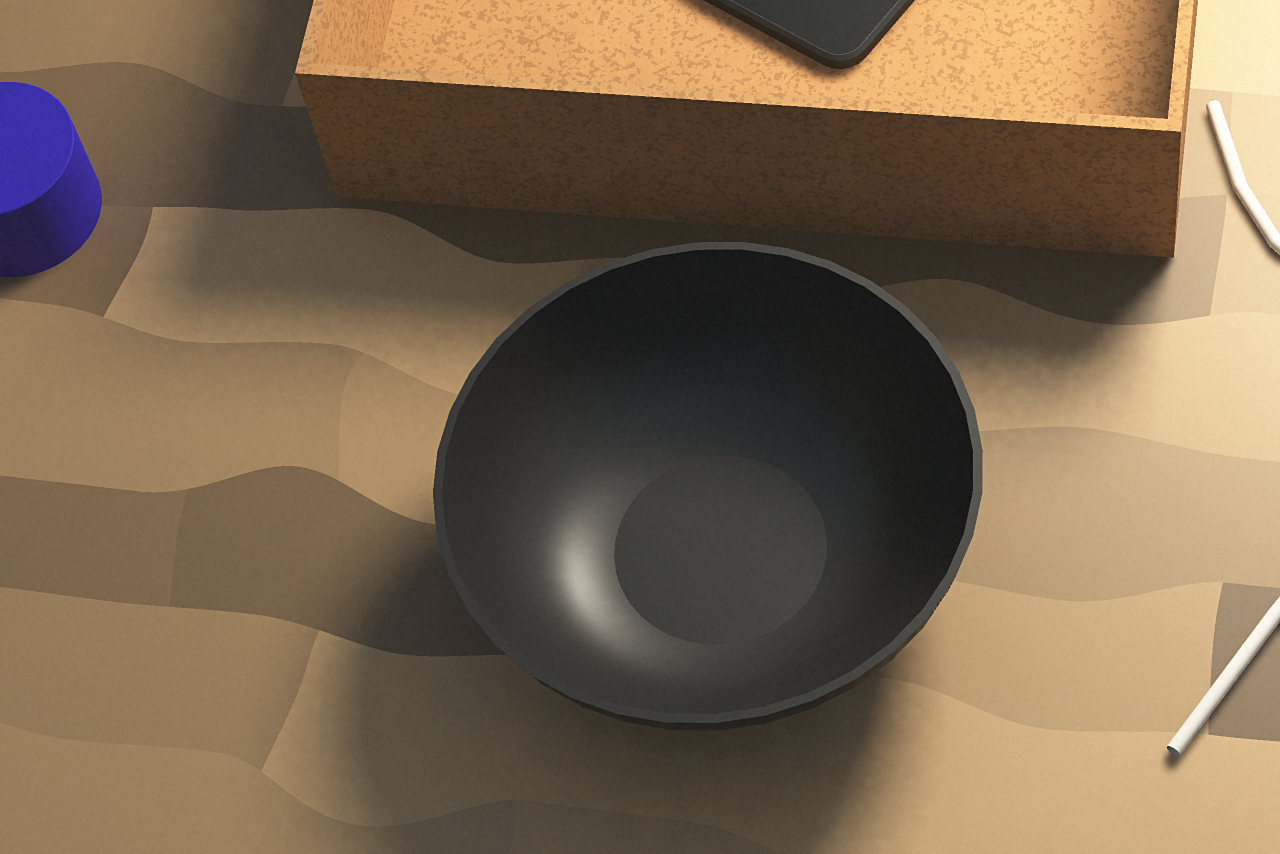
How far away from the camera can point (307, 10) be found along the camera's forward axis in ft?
3.988

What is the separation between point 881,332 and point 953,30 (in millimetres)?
159

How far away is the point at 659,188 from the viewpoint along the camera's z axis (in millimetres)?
1132

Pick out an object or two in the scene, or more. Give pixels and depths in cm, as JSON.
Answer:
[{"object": "bowl", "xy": [708, 485], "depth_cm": 108.8}]

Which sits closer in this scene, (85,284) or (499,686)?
(499,686)

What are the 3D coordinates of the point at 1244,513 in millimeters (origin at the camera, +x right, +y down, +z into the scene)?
(199, 28, 1065)

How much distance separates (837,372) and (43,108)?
0.996 feet

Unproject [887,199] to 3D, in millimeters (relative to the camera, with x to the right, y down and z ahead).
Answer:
(85, -78, 1115)

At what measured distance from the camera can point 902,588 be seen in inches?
41.07

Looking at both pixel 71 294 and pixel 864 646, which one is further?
pixel 71 294

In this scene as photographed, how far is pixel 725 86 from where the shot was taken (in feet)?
3.847

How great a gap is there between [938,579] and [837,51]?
0.767ft

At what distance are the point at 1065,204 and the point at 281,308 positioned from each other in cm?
27.8

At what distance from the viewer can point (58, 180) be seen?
3.739 feet

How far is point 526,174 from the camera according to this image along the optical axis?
113.8cm

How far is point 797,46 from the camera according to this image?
117.2cm

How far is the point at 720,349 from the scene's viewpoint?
1095 millimetres

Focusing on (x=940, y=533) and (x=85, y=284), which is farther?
(x=85, y=284)
